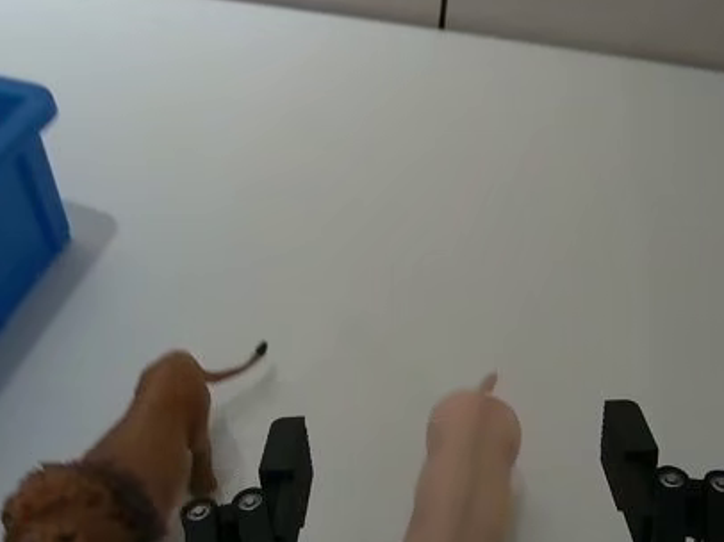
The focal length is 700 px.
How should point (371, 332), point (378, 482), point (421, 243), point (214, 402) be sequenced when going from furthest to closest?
point (421, 243)
point (371, 332)
point (214, 402)
point (378, 482)

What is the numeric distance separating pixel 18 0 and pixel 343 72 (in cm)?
23.5

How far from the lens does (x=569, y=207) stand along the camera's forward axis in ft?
1.166

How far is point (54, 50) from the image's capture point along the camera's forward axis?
45.3 centimetres

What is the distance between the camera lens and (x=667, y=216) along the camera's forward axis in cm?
35.2

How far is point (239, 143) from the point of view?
1.274 ft

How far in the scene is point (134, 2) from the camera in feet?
1.650

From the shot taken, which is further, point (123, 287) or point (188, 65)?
point (188, 65)

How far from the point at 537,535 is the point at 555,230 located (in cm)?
15.8

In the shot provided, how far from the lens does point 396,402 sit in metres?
0.273

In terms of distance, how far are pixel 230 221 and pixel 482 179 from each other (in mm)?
132

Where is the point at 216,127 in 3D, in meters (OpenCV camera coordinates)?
(-0.080, -0.080, 0.399)

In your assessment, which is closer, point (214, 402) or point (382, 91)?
point (214, 402)

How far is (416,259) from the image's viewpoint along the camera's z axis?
328mm

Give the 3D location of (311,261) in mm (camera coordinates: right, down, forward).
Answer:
(-22, -5, 326)

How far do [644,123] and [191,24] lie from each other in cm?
30.7

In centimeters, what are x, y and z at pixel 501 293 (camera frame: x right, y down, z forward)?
(6.3, 1.0, 31.4)

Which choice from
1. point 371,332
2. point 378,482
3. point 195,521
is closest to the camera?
point 195,521

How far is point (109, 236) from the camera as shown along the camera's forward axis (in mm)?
335

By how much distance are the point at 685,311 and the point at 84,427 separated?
0.827 ft

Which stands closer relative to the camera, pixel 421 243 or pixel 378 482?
pixel 378 482

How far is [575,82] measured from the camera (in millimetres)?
446

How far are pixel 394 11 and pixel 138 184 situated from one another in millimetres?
239
